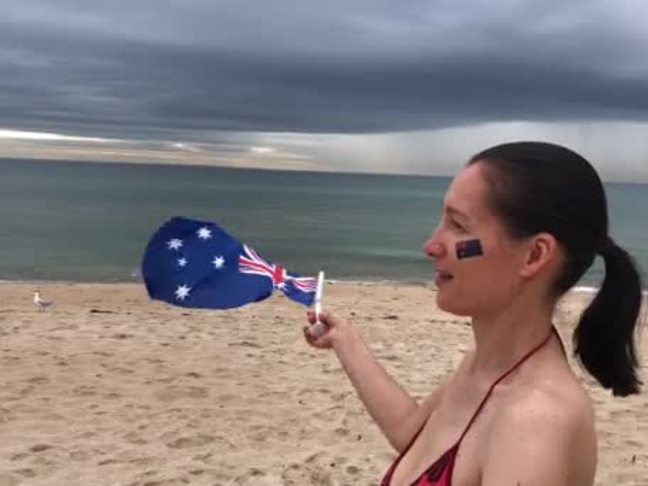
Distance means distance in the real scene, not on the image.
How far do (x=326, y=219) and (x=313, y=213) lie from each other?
27.7 ft

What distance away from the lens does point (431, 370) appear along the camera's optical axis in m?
8.99

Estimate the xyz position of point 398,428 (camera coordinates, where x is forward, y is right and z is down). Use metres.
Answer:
(1.94, 0.18, 0.46)

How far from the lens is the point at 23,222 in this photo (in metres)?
47.1

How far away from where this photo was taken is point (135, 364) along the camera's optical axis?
8.85 meters

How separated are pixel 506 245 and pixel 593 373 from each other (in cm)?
48

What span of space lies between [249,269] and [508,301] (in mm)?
1308

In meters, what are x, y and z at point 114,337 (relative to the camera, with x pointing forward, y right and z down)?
(10.35, -2.72, 1.23)

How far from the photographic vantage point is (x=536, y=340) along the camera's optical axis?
142 cm

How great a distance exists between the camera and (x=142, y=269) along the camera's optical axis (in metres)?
2.47

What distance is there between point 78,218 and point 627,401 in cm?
5004

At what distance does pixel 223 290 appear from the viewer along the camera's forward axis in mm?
2523

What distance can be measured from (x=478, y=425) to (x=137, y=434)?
5419 mm

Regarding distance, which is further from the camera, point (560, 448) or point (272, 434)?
point (272, 434)

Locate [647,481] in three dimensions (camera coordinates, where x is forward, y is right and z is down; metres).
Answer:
(5.58, 2.33, 1.71)

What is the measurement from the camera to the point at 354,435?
6448 millimetres

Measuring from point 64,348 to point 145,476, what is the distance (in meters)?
4.53

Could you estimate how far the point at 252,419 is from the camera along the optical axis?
6863 mm

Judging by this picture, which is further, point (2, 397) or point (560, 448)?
point (2, 397)

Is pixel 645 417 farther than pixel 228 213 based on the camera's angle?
No

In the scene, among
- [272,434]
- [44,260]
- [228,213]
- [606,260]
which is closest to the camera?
[606,260]

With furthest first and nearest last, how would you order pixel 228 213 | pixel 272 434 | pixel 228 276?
pixel 228 213 → pixel 272 434 → pixel 228 276

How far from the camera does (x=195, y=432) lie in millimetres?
6437
